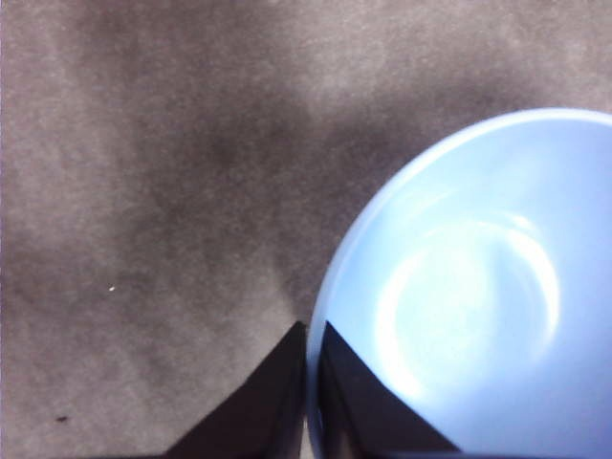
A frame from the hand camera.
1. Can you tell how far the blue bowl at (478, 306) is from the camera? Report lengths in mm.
164 millimeters
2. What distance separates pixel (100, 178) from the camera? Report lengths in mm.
159 millimeters
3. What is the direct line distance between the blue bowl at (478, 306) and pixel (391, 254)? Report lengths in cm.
4 centimeters
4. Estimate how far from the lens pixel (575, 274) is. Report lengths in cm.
16 centimeters
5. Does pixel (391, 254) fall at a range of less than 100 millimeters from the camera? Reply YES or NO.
NO
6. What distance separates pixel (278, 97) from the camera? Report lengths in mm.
167 millimeters
